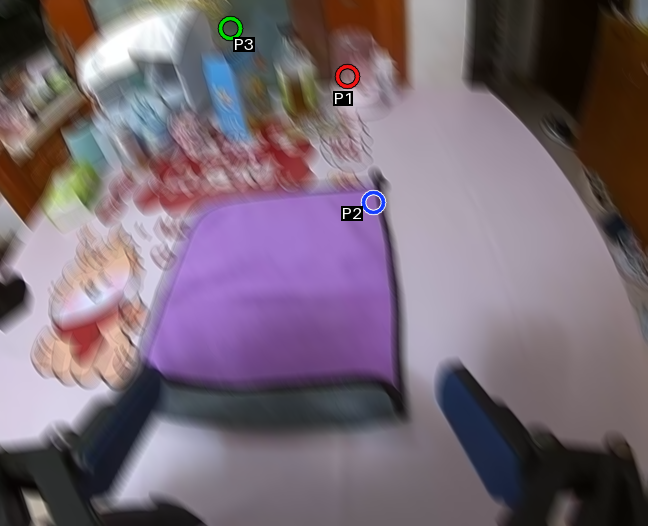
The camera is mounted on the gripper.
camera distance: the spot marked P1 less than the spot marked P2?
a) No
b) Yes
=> a) No
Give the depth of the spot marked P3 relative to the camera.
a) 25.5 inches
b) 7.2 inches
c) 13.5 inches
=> a) 25.5 inches
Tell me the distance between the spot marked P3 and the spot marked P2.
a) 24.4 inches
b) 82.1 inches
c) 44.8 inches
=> a) 24.4 inches
